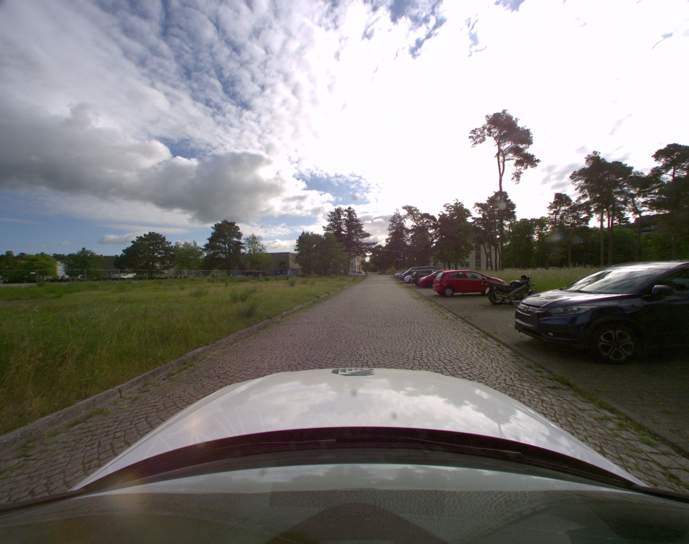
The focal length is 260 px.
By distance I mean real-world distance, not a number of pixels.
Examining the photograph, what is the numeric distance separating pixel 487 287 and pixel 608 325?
6774 mm

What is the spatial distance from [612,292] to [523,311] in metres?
1.39

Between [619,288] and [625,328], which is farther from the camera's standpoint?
[619,288]

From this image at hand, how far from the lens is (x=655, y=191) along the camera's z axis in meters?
49.7

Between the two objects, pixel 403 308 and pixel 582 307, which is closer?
pixel 582 307

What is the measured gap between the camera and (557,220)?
70.8m

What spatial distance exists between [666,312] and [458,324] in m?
3.90

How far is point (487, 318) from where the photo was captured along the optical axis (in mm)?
7874

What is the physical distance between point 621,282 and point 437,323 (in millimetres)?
3751

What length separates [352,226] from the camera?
242 ft

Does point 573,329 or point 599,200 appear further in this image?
point 599,200

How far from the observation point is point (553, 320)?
444 cm

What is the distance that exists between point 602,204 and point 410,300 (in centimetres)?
4941

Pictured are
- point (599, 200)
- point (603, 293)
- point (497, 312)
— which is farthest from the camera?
point (599, 200)

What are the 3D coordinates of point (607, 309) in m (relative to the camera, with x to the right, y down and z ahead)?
(4.12, 0.61, 4.11)

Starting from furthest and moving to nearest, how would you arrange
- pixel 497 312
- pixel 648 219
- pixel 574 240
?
pixel 574 240 > pixel 648 219 > pixel 497 312

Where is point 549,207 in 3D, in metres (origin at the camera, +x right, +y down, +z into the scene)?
(54.92, -17.18, 70.79)

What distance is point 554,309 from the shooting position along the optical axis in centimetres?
452

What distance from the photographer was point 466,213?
65485 millimetres

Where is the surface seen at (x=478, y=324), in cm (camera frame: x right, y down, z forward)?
(352, 146, 702)

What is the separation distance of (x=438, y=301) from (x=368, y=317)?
5424 mm

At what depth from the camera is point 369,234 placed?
79.2 meters

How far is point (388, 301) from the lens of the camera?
12.1 meters
